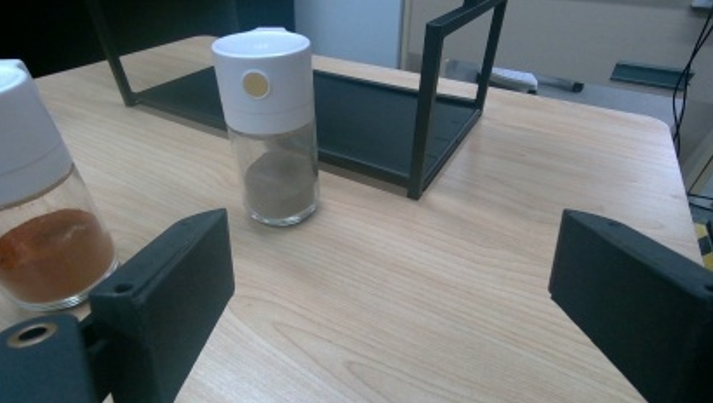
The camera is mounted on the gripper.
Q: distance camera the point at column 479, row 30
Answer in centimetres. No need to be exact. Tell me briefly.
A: 149 cm.
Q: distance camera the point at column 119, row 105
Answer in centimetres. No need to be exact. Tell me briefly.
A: 49 cm.
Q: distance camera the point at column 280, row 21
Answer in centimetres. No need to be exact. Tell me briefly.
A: 181 cm.
